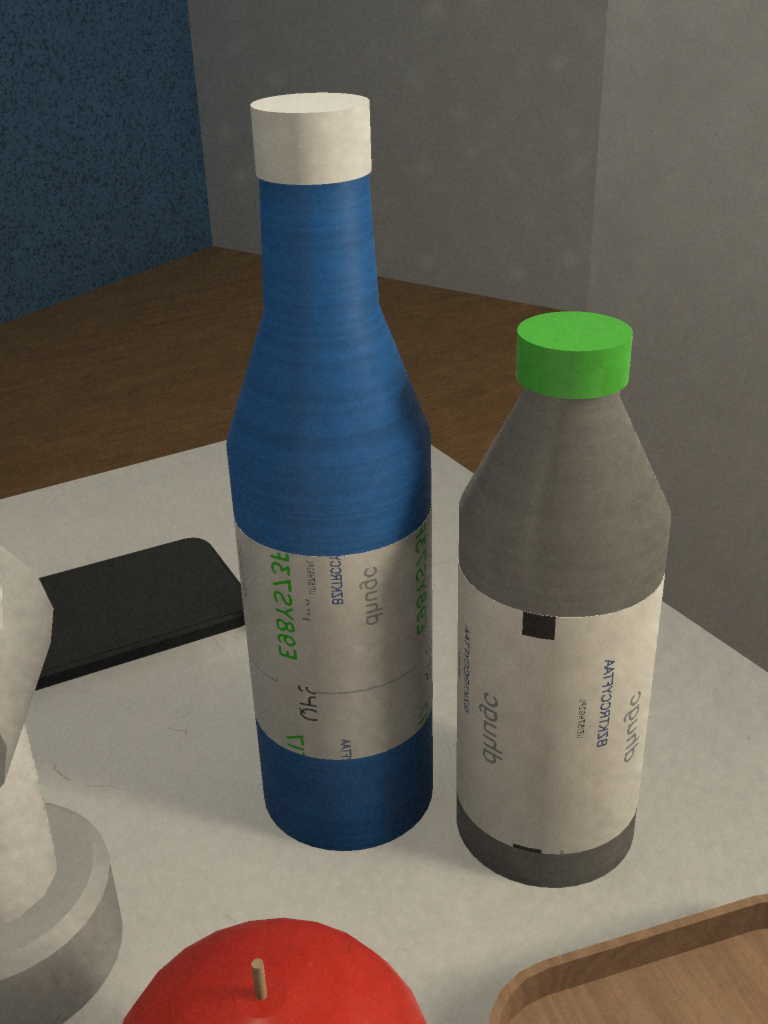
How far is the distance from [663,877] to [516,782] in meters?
0.064

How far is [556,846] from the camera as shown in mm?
340

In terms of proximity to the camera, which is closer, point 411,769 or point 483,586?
point 483,586

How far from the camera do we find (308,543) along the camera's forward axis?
0.306m

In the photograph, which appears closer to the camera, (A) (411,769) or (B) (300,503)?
(B) (300,503)

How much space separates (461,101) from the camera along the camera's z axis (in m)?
3.219

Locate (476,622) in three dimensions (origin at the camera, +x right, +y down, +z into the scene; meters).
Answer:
(0.027, 0.032, 0.316)

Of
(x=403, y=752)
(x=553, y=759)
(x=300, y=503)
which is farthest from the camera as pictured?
(x=403, y=752)

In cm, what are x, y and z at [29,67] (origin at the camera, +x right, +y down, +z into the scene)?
(-103.1, -129.3, 319.7)

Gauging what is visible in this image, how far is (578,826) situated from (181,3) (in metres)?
3.788

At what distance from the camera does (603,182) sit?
0.712m

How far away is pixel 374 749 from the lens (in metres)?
0.345

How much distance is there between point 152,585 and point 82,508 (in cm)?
10.3

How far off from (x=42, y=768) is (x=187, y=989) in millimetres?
183

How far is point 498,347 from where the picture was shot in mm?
3066

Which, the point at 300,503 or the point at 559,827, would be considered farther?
the point at 559,827

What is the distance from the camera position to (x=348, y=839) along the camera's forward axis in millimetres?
362

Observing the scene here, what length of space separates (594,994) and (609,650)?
0.099 meters

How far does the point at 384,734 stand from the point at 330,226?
0.157 metres

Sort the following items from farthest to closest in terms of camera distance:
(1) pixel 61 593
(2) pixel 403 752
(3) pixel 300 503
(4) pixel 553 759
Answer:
(1) pixel 61 593, (2) pixel 403 752, (4) pixel 553 759, (3) pixel 300 503

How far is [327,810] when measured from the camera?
356mm

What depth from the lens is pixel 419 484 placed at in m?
0.314

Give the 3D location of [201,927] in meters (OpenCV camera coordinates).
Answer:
(-0.056, 0.128, 0.339)
